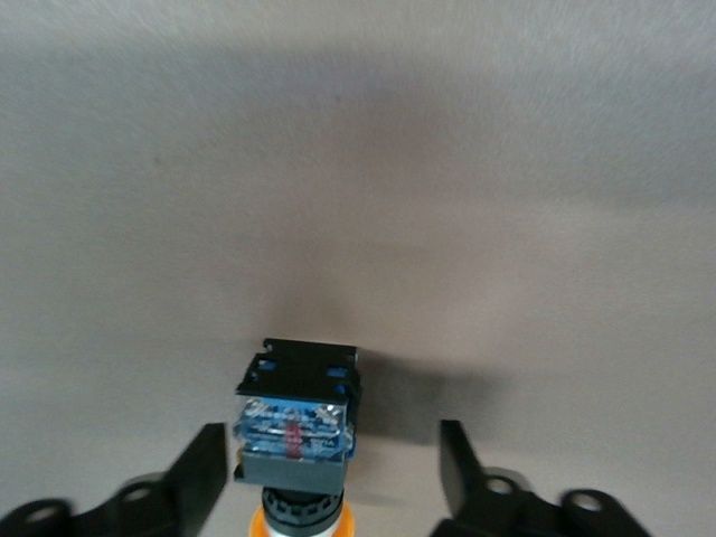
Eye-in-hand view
Camera distance of point column 455, row 290 in centimeters? Round it.
=> 13 centimeters
how far is it point column 630, row 333 to point column 455, row 290
Answer in centimeters. Round it.
=> 6 centimeters
Along the optical axis, what's the offset from point column 46, row 86 to point column 179, row 348 in centimeters? Round it.
=> 4 centimeters
Does point column 310, row 43 appear deeper in the image than point column 630, row 333? True or false?
=> false
Depth of point column 25, row 90 from the viewer in centimeters? Round it.
=> 12 centimeters
I'm wondering how far point column 177, row 260 is from point column 46, row 86. Answer in centimeters. Round it.
=> 6 centimeters
